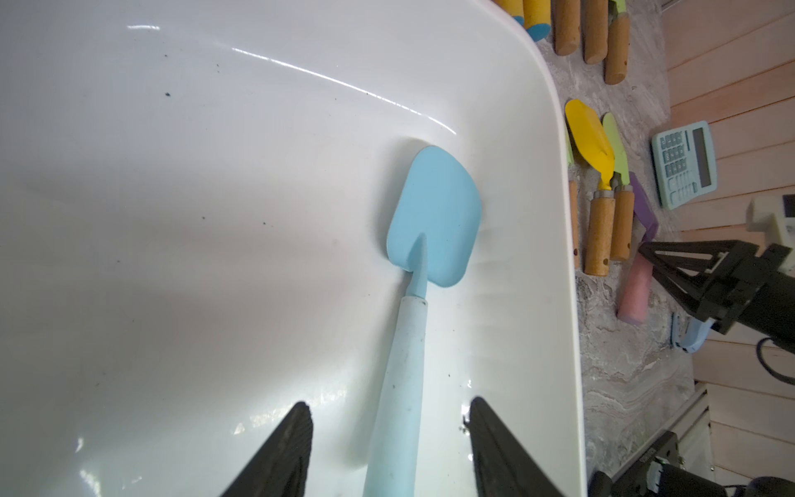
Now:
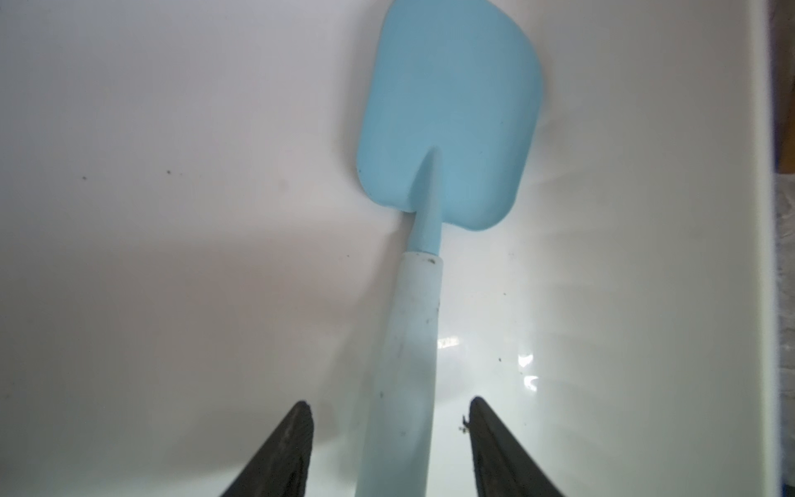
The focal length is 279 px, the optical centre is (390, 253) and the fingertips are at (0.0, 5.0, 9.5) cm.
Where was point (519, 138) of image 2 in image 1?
[469, 235]
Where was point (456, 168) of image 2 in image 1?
[435, 249]
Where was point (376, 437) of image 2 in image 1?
[391, 411]
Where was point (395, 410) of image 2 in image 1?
[403, 397]
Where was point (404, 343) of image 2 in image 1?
[408, 353]
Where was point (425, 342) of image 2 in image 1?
[420, 354]
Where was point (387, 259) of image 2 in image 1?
[392, 300]
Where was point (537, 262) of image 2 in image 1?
[473, 311]
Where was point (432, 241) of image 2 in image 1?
[422, 290]
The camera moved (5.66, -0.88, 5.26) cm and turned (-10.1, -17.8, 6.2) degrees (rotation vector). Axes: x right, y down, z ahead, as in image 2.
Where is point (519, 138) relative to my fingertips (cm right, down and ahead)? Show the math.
Match in image 1: (469, 235)
Lens distortion: small
With the camera's turn undone = (469, 235) rotated by (10.1, 17.8, -6.2) degrees = (574, 162)
Parallax in x = 574 − 519 = 55 px
Pixels from centre = 574 − 390 = 184 px
Depth = (focal length × move right − pixels from centre × move ahead) ÷ parallax = (279 × 5.66 − 184 × 5.26) ÷ 55 = (1579.14 − 967.84) ÷ 55 = 611.3 ÷ 55 = 11.1 cm
Right of the camera ≈ 5.2 cm
Down from the camera ≈ -4.3 cm
From the fingertips = (right, down, depth) − fingertips = (5.2, -4.3, 11.1) − (0.0, 5.0, 9.5) = (5.2, -9.3, 1.6) cm
Between the fingers? no
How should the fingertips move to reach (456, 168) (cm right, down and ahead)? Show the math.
Match in image 1: (435, 249)
Lens distortion: small
With the camera's turn undone = (435, 249) rotated by (10.1, 17.8, -6.2) degrees = (530, 185)
Parallax in x = 530 − 456 = 74 px
Pixels from centre = 530 − 390 = 140 px
Depth = (focal length × move right − pixels from centre × move ahead) ÷ parallax = (279 × 5.66 − 140 × 5.26) ÷ 74 = (1579.14 − 736.4) ÷ 74 = 842.74 ÷ 74 = 11.4 cm
Right of the camera ≈ 2.7 cm
Down from the camera ≈ -3.3 cm
From the fingertips = (right, down, depth) − fingertips = (2.7, -3.3, 11.4) − (0.0, 5.0, 9.5) = (2.7, -8.3, 1.9) cm
Between the fingers? no
